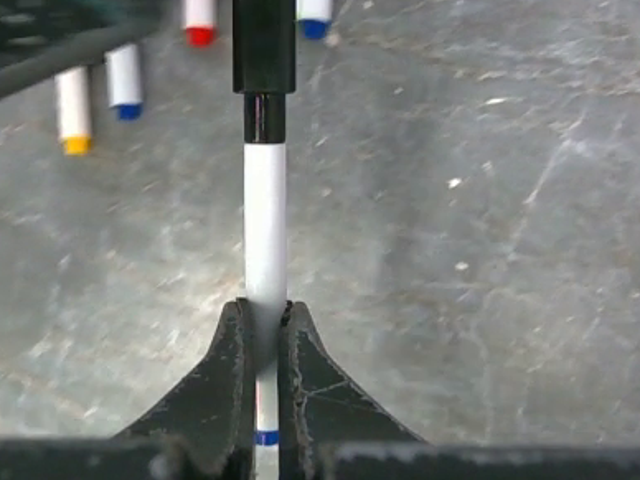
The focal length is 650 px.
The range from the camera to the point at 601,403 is 196 millimetres.
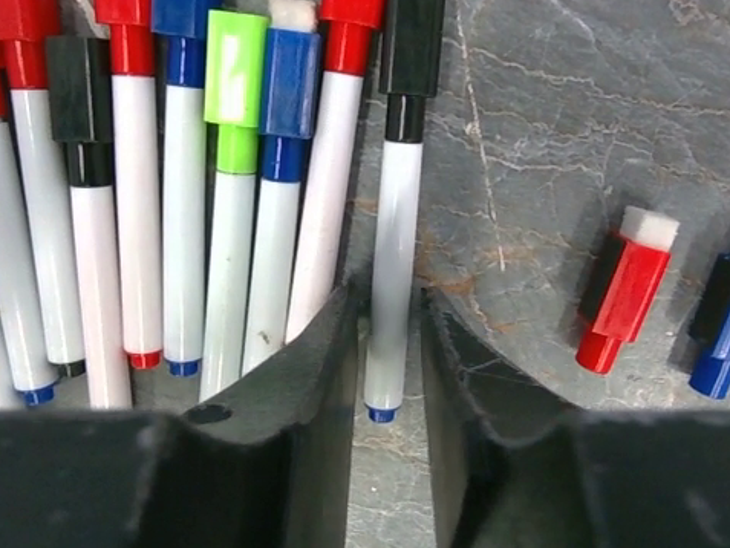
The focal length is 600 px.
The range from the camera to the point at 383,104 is 139 millimetres.
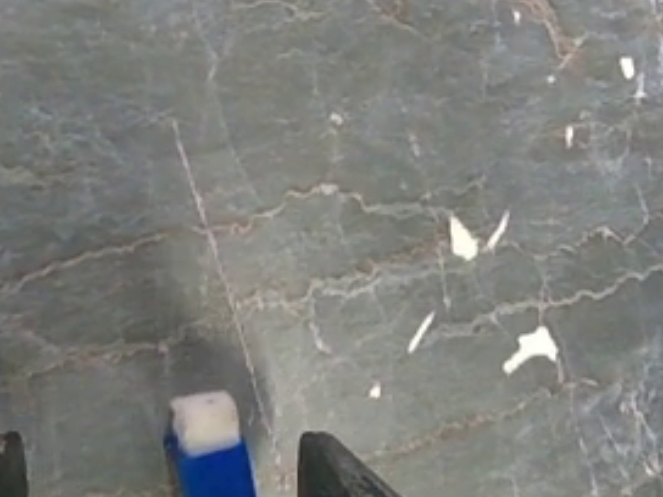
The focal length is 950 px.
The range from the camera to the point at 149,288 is 154 millimetres.
